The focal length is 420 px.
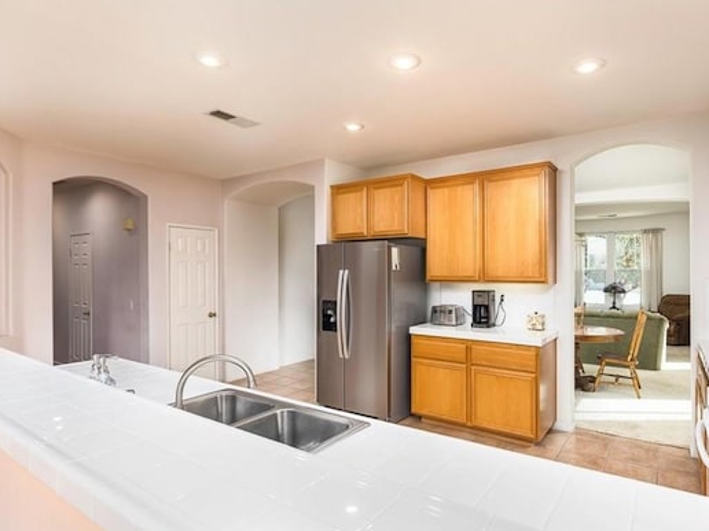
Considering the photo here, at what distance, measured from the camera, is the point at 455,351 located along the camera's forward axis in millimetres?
3625

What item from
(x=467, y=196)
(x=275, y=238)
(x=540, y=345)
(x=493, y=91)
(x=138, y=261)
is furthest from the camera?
(x=275, y=238)

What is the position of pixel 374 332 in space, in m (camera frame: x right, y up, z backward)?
(0.20, -0.62, -3.89)

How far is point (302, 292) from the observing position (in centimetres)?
642

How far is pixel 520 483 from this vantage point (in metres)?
0.91

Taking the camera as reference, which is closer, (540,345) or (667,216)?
(540,345)

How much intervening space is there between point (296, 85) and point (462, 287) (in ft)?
8.04

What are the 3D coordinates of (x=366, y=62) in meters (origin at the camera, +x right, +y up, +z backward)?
(0.07, 1.14, -2.37)

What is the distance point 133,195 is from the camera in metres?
5.07

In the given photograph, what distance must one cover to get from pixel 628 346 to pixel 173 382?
5642 mm

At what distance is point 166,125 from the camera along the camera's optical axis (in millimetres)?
3513

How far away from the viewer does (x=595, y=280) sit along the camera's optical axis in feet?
30.8

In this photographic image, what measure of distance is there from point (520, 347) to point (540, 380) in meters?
0.30

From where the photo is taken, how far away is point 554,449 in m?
3.18

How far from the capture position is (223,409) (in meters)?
1.90

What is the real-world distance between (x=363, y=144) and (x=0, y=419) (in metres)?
3.31

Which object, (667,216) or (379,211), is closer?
(379,211)

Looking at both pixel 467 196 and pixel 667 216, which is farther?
pixel 667 216

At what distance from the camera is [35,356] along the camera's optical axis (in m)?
4.00

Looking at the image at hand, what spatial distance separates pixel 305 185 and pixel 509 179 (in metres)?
2.55

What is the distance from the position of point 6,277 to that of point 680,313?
1003cm

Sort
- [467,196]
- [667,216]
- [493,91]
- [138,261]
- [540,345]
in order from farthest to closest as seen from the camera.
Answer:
[667,216] → [138,261] → [467,196] → [540,345] → [493,91]

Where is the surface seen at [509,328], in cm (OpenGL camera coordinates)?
(143, -58, -376)
